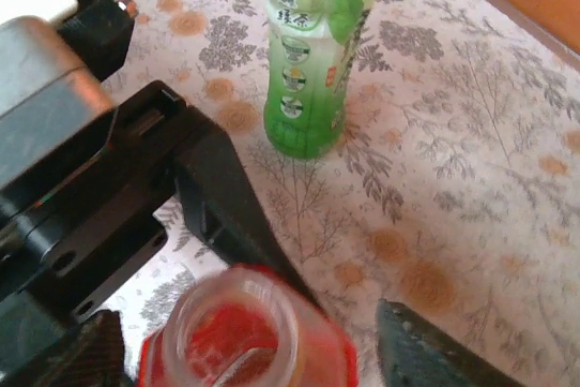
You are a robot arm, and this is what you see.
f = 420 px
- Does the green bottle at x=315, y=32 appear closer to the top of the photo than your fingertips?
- yes
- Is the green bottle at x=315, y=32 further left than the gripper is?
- no
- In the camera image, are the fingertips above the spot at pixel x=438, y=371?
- yes
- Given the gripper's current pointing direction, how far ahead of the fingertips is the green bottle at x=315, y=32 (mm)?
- 184 millimeters
